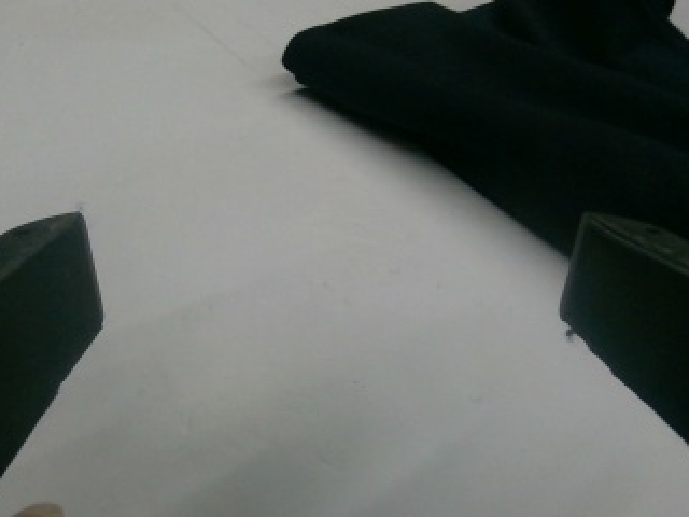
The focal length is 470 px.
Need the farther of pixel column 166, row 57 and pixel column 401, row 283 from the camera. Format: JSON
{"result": "pixel column 166, row 57"}
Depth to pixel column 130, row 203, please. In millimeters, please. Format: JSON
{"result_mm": 176}
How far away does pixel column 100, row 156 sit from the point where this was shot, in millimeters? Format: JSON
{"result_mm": 197}
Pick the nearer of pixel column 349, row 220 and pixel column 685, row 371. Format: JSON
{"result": "pixel column 685, row 371"}
